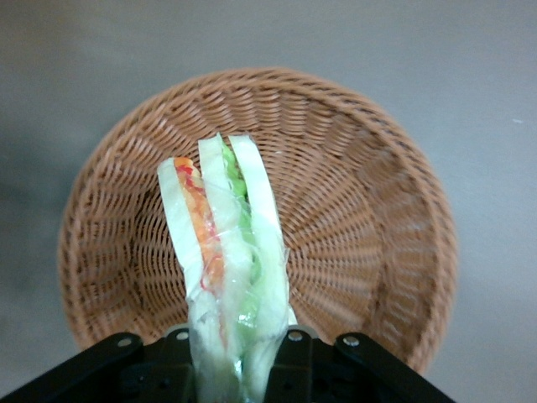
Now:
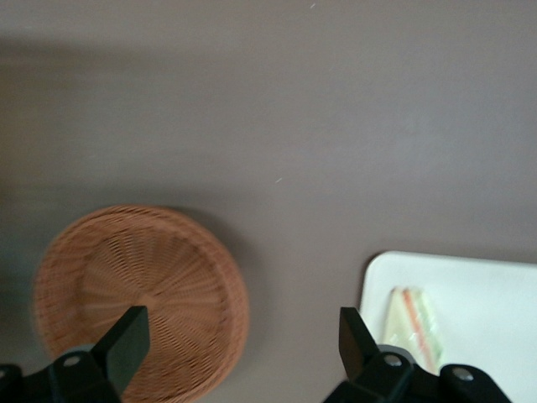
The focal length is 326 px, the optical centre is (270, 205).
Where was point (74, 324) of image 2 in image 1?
[116, 268]
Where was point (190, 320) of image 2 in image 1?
[314, 310]
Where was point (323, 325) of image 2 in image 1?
[509, 369]
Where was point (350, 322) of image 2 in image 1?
on the gripper
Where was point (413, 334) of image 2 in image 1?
out of view
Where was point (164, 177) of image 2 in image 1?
[341, 65]
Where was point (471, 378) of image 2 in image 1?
on the gripper
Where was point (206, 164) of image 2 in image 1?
[414, 64]
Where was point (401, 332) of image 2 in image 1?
out of view
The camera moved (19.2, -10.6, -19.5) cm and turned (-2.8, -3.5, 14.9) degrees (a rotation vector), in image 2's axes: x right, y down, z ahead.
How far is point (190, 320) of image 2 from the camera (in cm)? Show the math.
Same point in image 1: (314, 310)
Lens distortion: small
Without the rotation = (314, 310) rotated by (2.8, 3.5, -14.9) degrees = (357, 277)
Shift in x = 357 − 190 = 167 px
Pixels from centre = 357 − 270 = 87 px
Depth = (focal length × move right − pixels from centre × move ahead) ÷ shift = (326 × 19.2 − 87 × (-19.5)) ÷ 167 = (6259.2 − (-1696.5)) ÷ 167 = 7955.7 ÷ 167 = 47.6 cm
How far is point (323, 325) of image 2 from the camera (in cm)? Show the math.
Same point in image 1: (509, 369)
Lens distortion: small
Without the rotation = (509, 369) rotated by (2.8, 3.5, -14.9) degrees = (570, 287)
Shift in x = 570 − 323 = 247 px
Pixels from centre = 570 − 270 = 300 px
Depth = (focal length × move right − pixels from centre × move ahead) ÷ shift = (326 × 19.2 − 300 × (-19.5)) ÷ 247 = (6259.2 − (-5850)) ÷ 247 = 12109.2 ÷ 247 = 49.0 cm
